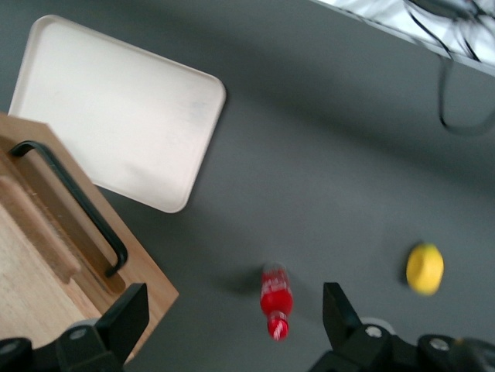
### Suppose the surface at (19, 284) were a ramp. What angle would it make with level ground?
13°

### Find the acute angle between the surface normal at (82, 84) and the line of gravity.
0°

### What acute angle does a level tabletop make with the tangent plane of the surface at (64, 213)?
85°

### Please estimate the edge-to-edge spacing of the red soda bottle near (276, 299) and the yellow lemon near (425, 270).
8.7 inches

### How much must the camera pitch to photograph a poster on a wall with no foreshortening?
84°

